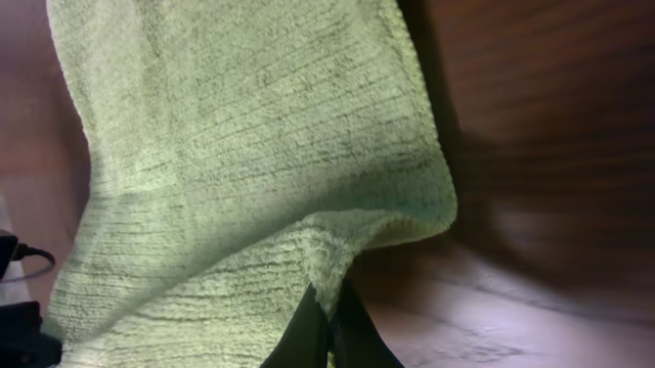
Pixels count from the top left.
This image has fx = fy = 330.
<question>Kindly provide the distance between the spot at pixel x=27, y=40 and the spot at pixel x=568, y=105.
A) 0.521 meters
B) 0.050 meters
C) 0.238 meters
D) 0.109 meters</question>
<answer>A</answer>
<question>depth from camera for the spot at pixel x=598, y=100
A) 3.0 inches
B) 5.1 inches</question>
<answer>A</answer>
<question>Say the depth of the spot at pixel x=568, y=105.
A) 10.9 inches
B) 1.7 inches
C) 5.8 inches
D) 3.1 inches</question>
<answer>D</answer>
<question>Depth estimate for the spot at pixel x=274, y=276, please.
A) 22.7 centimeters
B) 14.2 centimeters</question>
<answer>B</answer>
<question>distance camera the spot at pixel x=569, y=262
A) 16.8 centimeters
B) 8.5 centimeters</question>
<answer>B</answer>
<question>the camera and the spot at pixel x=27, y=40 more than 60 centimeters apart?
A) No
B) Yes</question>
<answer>A</answer>
